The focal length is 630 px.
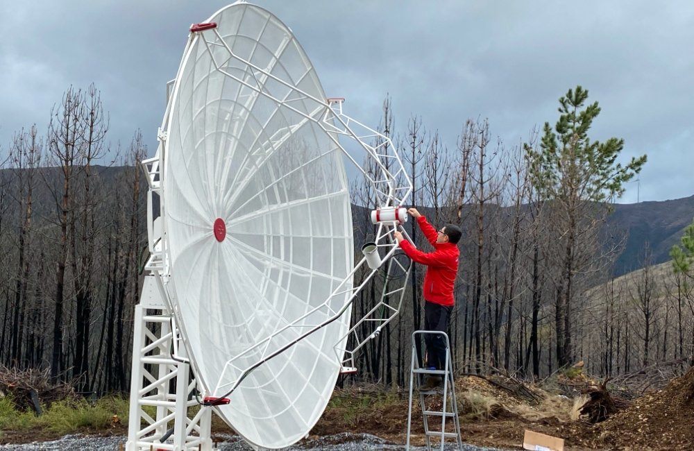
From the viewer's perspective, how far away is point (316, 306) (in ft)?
37.1

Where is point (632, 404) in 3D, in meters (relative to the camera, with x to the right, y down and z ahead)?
(6.03, 3.79, 13.31)

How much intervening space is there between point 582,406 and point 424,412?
23.0 ft

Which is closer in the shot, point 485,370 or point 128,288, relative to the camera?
point 485,370

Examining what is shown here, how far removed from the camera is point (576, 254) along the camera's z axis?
73.0ft

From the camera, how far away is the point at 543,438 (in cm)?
1155

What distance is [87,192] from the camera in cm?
2652

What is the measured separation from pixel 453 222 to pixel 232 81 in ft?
53.7

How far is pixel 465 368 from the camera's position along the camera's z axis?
918 inches

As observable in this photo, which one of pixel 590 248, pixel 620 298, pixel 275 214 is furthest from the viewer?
pixel 620 298

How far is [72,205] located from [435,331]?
85.0 ft

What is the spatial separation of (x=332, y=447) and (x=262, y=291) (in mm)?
3950

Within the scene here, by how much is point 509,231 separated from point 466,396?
1405 cm

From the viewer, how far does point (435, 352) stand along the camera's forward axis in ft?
29.3

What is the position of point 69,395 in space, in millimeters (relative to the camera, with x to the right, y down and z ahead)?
(-8525, 5226, 19328)

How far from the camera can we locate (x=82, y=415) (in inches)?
617

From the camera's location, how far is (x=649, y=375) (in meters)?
18.0

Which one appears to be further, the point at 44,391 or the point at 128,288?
the point at 128,288

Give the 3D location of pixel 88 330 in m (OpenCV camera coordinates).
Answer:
(-11.52, 4.68, 28.08)

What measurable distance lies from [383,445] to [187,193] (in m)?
6.88

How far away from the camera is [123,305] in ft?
107

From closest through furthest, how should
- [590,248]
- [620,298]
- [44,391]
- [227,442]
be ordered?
[227,442], [44,391], [590,248], [620,298]
